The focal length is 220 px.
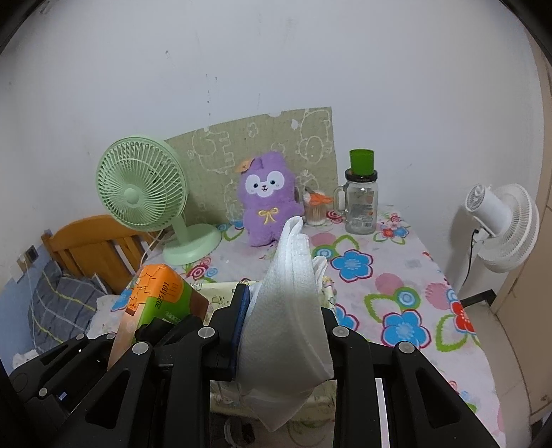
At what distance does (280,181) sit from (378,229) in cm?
25.6

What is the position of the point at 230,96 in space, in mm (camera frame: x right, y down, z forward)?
(-110, -319, 469)

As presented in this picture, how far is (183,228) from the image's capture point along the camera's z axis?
522mm

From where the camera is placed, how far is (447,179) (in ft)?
1.719

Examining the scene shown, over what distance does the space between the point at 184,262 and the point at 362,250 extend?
1.339ft

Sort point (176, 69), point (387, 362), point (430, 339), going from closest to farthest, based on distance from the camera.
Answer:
1. point (387, 362)
2. point (430, 339)
3. point (176, 69)

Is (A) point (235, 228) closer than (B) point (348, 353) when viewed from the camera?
No

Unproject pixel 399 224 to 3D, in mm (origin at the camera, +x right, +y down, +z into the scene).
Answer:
(306, -3, 482)

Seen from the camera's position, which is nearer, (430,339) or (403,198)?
(430,339)

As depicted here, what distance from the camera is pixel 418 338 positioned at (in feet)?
0.759

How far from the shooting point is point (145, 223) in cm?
40.1

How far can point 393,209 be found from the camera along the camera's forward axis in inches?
21.52

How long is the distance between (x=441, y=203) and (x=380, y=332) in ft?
1.793

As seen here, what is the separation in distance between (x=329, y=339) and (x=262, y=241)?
1.392 feet

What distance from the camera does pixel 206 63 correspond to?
42.2 cm

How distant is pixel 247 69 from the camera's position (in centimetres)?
43.3

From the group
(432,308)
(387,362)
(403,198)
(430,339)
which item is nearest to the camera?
(387,362)

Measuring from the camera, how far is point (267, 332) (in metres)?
0.069

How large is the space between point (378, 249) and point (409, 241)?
83 millimetres

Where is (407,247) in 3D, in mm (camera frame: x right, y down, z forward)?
(281, 46, 404)

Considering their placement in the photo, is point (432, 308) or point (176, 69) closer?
point (432, 308)

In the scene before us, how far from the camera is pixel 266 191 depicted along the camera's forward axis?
48.2cm

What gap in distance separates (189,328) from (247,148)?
502 millimetres
